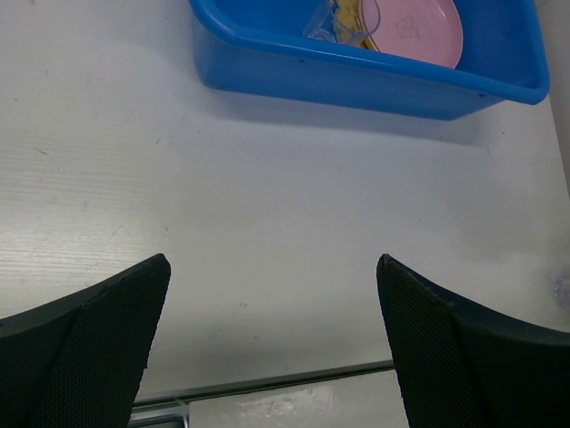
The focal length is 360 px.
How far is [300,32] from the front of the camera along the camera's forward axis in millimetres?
523

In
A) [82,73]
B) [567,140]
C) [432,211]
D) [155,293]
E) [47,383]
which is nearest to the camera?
[47,383]

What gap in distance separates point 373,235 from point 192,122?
0.927 ft

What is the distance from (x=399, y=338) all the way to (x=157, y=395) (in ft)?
1.063

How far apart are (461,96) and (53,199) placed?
514mm

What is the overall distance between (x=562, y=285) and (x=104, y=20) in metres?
0.846

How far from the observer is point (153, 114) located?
1.348 ft

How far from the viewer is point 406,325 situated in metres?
0.109

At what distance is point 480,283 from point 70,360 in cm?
61.8

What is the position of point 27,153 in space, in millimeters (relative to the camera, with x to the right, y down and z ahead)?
(-254, -60, 352)

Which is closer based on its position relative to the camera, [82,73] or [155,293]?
[155,293]

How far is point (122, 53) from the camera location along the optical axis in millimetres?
410

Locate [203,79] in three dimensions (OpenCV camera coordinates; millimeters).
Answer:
(-98, -161, 431)

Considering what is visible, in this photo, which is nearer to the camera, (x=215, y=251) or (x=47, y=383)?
(x=47, y=383)

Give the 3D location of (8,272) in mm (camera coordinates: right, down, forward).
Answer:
(-254, 53, 326)

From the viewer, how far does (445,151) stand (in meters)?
0.601

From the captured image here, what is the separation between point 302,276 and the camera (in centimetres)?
44.6

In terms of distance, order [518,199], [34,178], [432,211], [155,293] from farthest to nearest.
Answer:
[518,199] → [432,211] → [34,178] → [155,293]

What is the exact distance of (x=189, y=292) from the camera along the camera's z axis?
15.26 inches

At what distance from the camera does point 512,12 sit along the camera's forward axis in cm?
55.0

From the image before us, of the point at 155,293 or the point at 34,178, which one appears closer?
the point at 155,293

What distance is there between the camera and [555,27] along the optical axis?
2.660ft

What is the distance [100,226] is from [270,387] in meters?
0.256
